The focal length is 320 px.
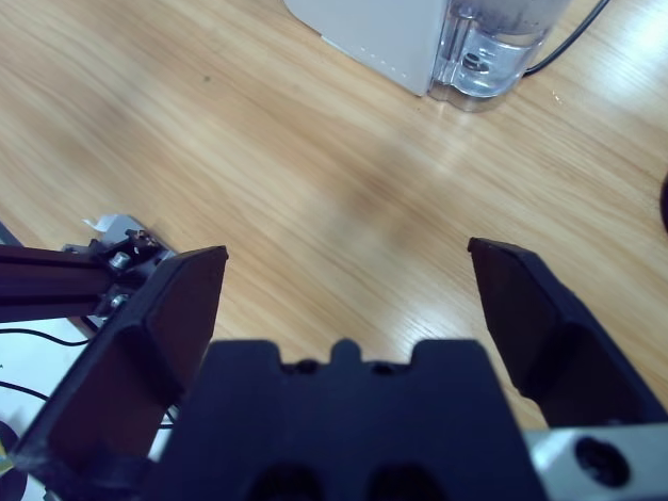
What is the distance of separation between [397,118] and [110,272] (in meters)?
0.309

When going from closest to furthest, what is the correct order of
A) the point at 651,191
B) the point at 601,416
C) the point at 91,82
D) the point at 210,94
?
the point at 601,416 → the point at 651,191 → the point at 210,94 → the point at 91,82

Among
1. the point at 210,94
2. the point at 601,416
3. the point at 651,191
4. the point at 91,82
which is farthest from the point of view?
the point at 91,82

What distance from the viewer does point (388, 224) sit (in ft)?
1.000

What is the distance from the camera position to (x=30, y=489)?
0.334m

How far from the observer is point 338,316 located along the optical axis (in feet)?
0.988

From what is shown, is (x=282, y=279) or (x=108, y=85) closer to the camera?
(x=282, y=279)

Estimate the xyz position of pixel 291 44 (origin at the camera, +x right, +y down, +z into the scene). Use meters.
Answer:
(-0.045, -0.217, 0.344)

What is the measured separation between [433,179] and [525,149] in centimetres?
8.8

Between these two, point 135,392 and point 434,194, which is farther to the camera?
point 434,194

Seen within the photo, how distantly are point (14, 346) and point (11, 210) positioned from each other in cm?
16.0

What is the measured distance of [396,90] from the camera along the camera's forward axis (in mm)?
320

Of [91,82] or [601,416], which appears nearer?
[601,416]

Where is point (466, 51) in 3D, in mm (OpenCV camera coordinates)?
(99, -149, 241)

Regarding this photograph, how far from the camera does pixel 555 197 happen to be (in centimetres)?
28.4

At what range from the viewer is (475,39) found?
0.225 m

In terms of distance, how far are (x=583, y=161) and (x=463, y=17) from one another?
0.174 metres

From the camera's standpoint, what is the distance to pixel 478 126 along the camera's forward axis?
30.3cm

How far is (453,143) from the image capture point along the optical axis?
1.000 feet

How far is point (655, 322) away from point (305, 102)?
1.261 feet

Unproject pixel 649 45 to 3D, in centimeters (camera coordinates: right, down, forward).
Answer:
(30.2, -19.8, 28.6)

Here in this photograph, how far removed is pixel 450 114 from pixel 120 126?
1.162 feet

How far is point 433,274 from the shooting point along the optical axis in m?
0.292
